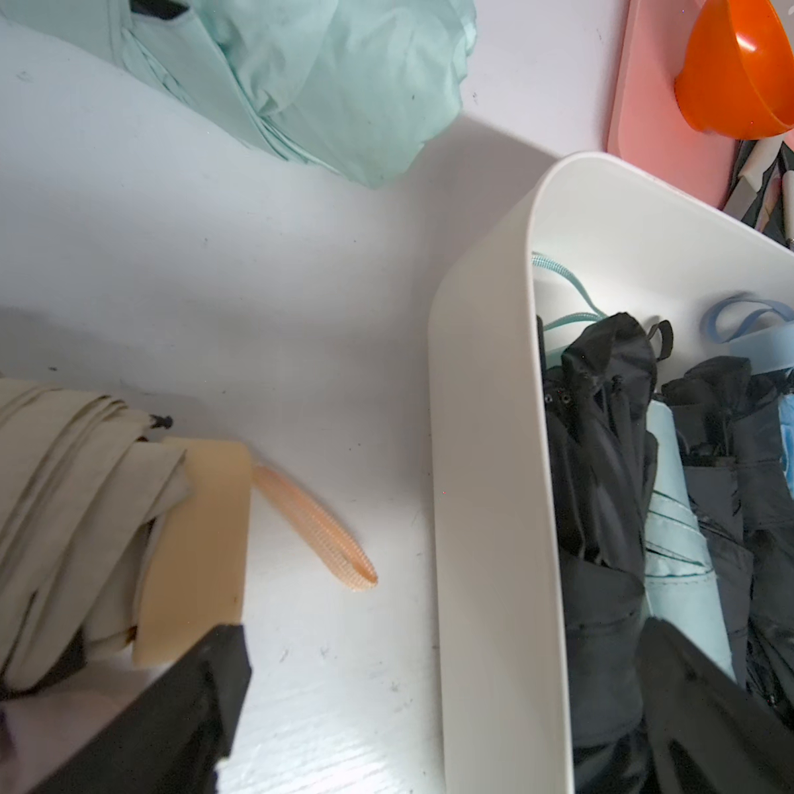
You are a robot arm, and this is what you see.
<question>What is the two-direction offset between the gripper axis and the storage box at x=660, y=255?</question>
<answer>Right: 0.112 m, then up: 0.042 m</answer>
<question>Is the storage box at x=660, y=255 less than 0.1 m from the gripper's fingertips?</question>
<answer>No</answer>
